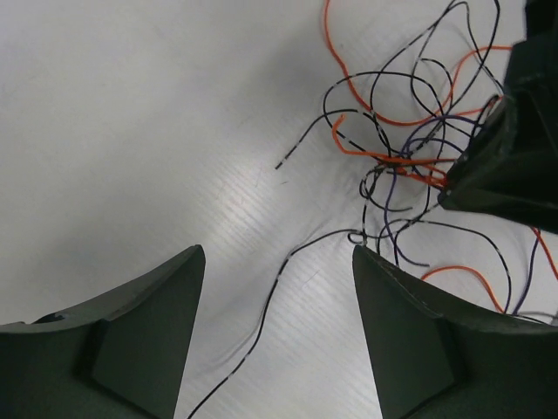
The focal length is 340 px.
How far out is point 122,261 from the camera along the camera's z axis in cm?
18.2

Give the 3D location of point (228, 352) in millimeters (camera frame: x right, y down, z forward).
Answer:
(-30, 78, 195)

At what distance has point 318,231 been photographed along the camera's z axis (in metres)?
0.213

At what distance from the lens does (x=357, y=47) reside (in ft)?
0.744

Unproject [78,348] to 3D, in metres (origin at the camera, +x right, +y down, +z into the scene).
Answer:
(-0.036, 0.024, 0.060)

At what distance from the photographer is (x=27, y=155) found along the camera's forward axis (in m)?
0.172

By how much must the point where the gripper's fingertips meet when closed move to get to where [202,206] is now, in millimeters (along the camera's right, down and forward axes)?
(-43, -22, 45)

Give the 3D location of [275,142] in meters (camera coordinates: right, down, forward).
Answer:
(-0.003, -0.044, 0.208)

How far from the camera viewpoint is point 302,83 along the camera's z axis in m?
0.215

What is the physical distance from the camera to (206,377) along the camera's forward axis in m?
0.191

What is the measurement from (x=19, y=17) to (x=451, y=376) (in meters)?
0.239

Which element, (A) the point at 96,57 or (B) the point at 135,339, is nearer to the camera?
(B) the point at 135,339

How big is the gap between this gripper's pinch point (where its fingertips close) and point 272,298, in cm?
6.3

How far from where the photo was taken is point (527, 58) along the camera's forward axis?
109mm

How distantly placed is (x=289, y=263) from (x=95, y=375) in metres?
0.148

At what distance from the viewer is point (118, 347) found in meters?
0.074

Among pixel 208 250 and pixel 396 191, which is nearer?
pixel 208 250

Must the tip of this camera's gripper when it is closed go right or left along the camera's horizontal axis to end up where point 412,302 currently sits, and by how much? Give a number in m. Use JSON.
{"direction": "right", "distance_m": 0.035}

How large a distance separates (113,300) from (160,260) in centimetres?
10.3

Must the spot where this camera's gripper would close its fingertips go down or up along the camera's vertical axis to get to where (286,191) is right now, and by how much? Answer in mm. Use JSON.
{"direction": "up", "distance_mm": 31}

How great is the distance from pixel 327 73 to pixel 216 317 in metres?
0.165

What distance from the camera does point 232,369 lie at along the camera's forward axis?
0.195 metres

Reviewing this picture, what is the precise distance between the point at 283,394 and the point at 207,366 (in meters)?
0.049

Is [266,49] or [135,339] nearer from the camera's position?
[135,339]

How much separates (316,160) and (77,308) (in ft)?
0.529

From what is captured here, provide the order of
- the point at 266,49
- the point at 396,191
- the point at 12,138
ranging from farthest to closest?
the point at 396,191 → the point at 266,49 → the point at 12,138

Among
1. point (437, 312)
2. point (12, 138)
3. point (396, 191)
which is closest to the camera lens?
point (437, 312)
